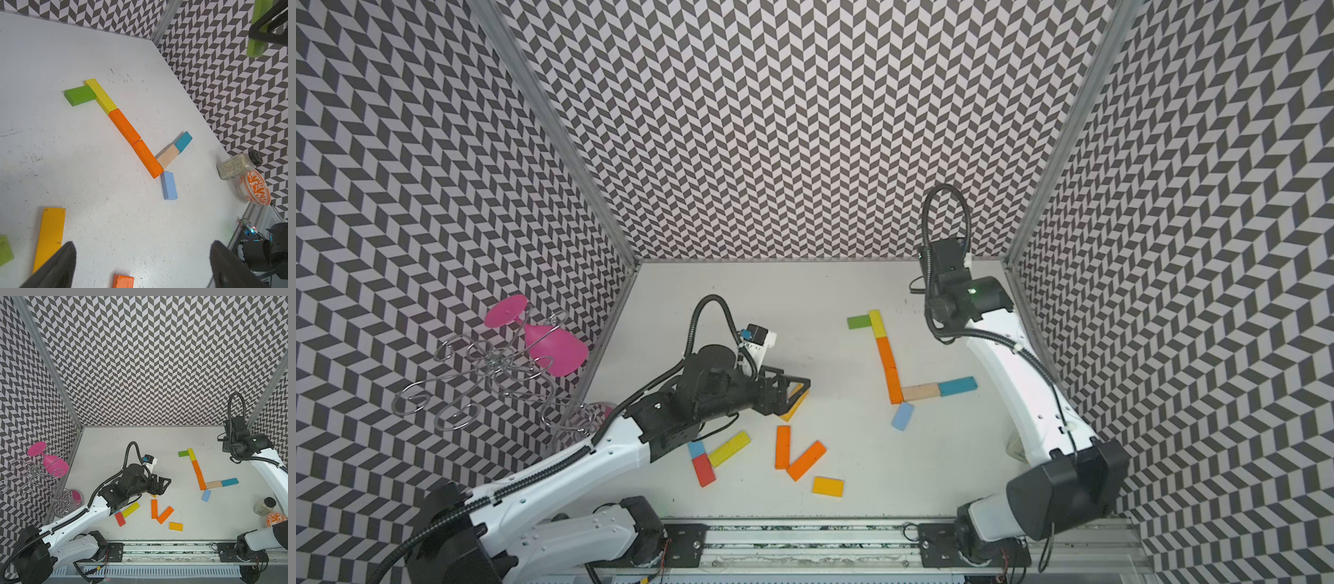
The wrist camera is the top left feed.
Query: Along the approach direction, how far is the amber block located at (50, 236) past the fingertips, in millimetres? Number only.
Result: 86
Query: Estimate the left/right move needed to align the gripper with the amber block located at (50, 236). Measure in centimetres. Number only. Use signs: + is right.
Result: -11.6
